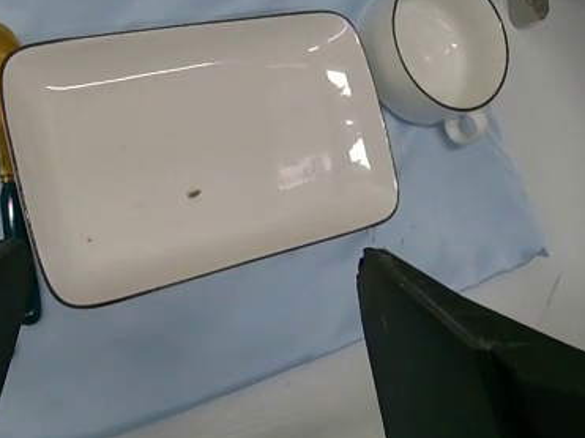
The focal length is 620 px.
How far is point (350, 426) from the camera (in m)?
0.42
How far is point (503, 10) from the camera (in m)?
0.54
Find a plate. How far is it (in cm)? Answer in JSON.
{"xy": [185, 152], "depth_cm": 39.3}
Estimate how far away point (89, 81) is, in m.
0.37
